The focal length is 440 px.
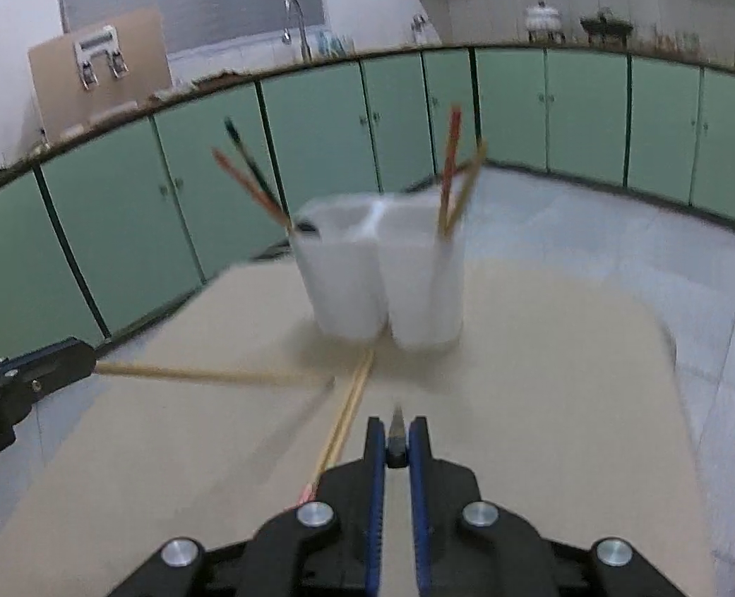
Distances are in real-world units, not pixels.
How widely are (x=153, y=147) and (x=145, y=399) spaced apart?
1.232 meters

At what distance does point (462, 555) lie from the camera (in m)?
0.070

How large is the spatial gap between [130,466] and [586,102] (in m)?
2.304

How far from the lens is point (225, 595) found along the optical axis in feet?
0.209

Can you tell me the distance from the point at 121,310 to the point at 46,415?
487 mm

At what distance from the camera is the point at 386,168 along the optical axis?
2.040 m

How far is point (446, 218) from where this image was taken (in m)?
0.315

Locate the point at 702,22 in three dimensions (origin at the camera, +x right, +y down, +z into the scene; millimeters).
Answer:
(1739, -1544, 1429)

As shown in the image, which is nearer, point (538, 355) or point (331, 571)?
point (331, 571)

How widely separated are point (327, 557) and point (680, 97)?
219.2 centimetres

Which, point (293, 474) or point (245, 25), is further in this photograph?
point (245, 25)

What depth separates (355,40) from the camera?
2.268 m

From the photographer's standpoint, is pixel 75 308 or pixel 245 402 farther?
pixel 75 308

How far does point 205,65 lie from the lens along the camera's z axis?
70.69 inches

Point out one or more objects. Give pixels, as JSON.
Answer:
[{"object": "black chopstick", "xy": [396, 429]}]

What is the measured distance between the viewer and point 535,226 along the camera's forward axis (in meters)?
1.728

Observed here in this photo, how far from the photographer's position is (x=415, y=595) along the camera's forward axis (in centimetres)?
21.3

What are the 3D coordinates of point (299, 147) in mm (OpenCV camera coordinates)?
(-284, -626, 1705)
